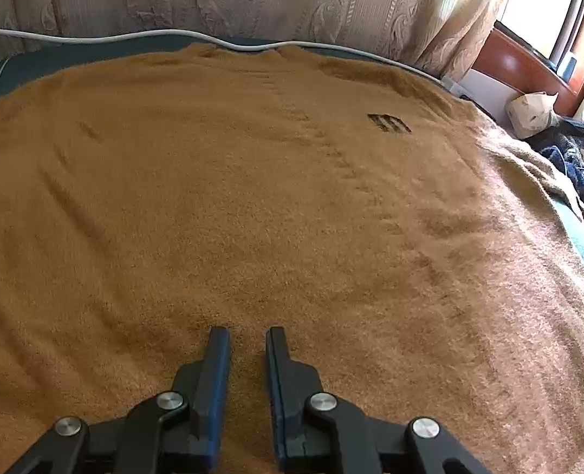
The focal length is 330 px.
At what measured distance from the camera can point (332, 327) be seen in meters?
0.137

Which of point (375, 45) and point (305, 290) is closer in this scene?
point (305, 290)

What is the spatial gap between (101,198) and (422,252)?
0.582 ft

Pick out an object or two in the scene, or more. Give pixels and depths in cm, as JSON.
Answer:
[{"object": "small dark logo", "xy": [389, 123], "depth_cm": 29.5}, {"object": "fuzzy brown sweater", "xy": [244, 195], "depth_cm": 17.7}]

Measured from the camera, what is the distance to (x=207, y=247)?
0.486 ft

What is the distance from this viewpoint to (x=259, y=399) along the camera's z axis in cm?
10.8

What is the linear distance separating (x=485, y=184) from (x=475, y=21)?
40.9 cm

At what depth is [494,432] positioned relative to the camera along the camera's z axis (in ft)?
0.382

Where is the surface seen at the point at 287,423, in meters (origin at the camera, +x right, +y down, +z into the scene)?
(0.000, 0.044, 0.071)

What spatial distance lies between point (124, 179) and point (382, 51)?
0.519m

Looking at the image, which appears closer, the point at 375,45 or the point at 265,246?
the point at 265,246

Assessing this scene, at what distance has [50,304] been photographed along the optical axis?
0.343ft

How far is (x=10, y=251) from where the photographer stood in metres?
0.108

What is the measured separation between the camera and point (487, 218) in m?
0.230

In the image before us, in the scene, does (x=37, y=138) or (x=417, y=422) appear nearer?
(x=417, y=422)

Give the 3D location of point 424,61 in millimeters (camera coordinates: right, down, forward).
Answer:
(262, -332, 540)

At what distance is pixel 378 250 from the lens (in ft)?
0.574

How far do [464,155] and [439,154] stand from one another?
0.130 feet
